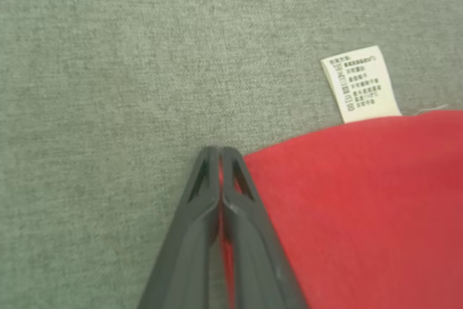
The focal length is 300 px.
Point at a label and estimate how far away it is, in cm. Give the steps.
Pixel: (361, 82)
Opposite edges: (349, 52), (370, 118)
Size in pixels = sqrt((370 - 349)^2 + (118 - 52)^2) = 69 px
Physical size: about 2.9 cm
Depth = focal length * physical size / size in pixels = 300 * 2.9 / 69 = 12.6 cm
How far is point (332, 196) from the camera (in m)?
0.105
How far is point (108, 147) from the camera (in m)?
0.090
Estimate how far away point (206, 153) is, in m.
0.093
